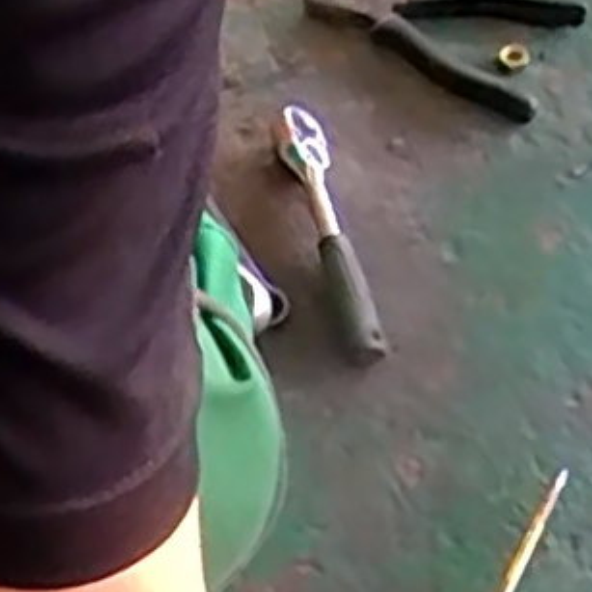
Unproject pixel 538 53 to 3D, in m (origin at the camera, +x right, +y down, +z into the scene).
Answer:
(0.166, -0.166, 0.839)

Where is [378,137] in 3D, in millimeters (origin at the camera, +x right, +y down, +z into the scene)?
(54, -104, 802)

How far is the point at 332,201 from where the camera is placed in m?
0.75

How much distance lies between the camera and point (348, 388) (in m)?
0.69

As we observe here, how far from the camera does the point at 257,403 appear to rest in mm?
369

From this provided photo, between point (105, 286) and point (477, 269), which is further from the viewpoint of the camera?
point (477, 269)

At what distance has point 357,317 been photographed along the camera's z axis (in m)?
0.70

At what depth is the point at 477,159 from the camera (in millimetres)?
791

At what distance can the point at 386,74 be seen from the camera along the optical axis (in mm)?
834

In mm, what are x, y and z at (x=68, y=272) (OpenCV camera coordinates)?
(-46, -5, 245)

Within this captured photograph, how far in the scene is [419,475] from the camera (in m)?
0.66

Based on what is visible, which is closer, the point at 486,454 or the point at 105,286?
the point at 105,286

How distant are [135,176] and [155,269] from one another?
2.3 cm

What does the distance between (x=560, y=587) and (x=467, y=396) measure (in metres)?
0.12

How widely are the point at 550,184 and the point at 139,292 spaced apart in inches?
22.06

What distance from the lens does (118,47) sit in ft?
0.76

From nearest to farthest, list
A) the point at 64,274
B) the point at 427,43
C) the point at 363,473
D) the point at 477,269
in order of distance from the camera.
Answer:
the point at 64,274 < the point at 363,473 < the point at 477,269 < the point at 427,43

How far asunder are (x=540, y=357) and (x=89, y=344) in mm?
491

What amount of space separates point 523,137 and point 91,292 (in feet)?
1.94

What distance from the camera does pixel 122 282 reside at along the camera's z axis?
0.832ft

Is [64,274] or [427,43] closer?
[64,274]

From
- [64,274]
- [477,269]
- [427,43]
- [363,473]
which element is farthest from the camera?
[427,43]

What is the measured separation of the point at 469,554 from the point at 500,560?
0.053 feet
